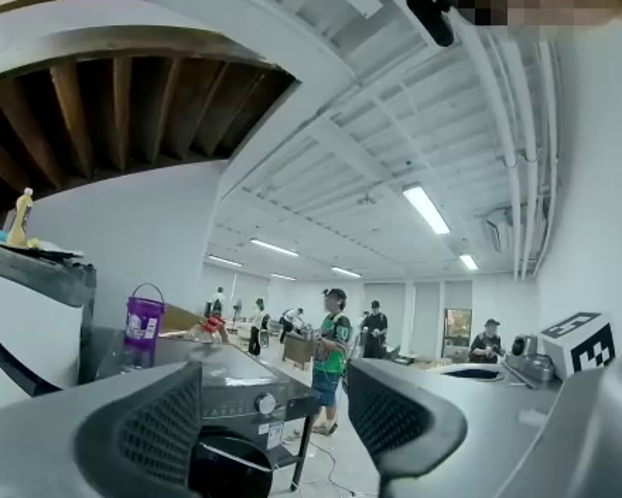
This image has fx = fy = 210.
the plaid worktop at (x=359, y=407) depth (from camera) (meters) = No plaid worktop visible.
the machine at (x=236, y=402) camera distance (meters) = 0.50
